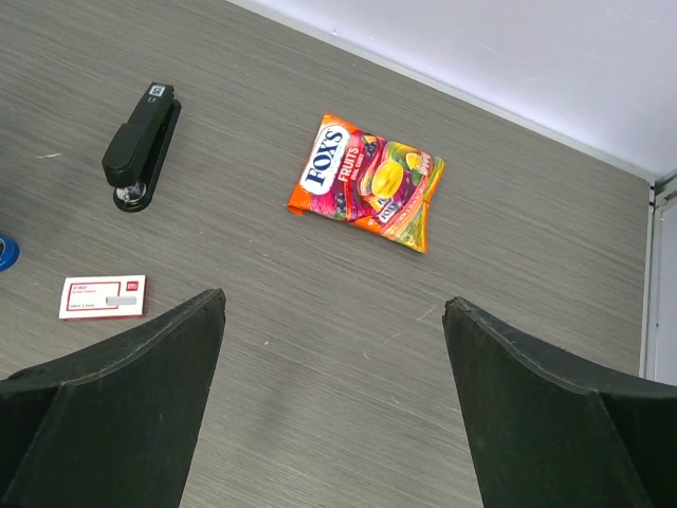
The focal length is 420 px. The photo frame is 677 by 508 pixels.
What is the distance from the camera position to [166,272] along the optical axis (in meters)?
0.40

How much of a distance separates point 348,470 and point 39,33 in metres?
0.61

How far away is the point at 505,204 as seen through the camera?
506 millimetres

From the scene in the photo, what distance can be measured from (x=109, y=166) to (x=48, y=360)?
0.584 feet

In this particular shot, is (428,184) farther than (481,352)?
Yes

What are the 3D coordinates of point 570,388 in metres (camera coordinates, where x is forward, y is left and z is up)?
(0.069, -0.039, -0.023)

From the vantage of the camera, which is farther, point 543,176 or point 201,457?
point 543,176

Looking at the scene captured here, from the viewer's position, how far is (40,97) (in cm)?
46.5

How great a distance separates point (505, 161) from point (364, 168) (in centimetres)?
20.6

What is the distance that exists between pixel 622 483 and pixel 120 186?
42.8 cm

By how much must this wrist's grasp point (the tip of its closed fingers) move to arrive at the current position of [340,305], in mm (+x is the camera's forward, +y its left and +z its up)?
(268, -3, -34)

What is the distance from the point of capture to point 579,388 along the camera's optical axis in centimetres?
6.7

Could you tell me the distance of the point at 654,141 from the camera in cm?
55.6

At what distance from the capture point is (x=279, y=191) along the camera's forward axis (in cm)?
46.3

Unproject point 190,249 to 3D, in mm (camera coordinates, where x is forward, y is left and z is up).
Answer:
(418, 151, 4)

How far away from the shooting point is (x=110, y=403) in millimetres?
77

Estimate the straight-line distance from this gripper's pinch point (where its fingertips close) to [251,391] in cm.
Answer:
25.7

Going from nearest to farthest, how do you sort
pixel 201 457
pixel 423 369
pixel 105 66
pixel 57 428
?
pixel 57 428
pixel 201 457
pixel 423 369
pixel 105 66

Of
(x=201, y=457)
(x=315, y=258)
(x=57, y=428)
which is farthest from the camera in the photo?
(x=315, y=258)

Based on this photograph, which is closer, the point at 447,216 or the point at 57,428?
the point at 57,428

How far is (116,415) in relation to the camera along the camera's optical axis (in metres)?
0.08

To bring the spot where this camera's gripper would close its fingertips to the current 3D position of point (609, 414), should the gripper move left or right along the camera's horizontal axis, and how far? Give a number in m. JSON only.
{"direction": "right", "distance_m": 0.041}

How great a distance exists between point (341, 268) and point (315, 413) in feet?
0.48

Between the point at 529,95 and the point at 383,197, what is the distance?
0.30 meters

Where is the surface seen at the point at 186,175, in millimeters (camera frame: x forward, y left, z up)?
(453, 168, 86)

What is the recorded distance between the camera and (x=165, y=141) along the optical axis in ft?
1.49

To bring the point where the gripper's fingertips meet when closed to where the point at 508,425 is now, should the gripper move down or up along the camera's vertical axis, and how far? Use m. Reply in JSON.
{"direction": "down", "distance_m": 0.021}
